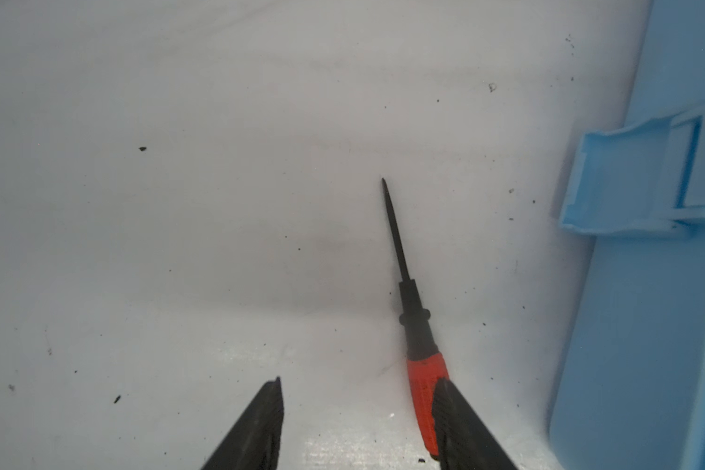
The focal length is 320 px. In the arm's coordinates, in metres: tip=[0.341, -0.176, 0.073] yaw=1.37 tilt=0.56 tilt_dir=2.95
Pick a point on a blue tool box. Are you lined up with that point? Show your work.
Blue tool box: at (677, 187)
Going straight down, the gripper lands at: (357, 343)
Offset right in the picture ≈ 0.113 m
Offset up in the picture ≈ 0.063 m
Picture right, in the arm's axes = (cos(yaw), sin(yaw)) = (cos(1.37), sin(1.37)) = (0.199, 0.980)
Picture up, in the arm's axes = (-sin(yaw), cos(yaw)) = (-0.980, 0.199)
Move = offset right × picture right + offset up × picture up = 0.113 × (0.199, 0.980) + 0.063 × (-0.980, 0.199) = (-0.039, 0.123) m
Target = tip + move = (0.341, -0.176) + (-0.039, 0.123) = (0.302, -0.053) m
Distance to move = √((-0.039)² + 0.123²) = 0.129 m
Lined up (within 0.02 m)? 0.129 ≥ 0.02, so no
